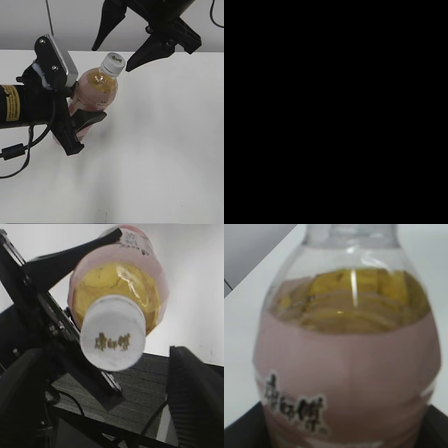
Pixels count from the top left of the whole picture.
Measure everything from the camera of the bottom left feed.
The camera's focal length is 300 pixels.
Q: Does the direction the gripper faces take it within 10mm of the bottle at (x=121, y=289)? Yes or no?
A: no
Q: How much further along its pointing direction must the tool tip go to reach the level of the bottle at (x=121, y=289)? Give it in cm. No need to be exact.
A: 4cm
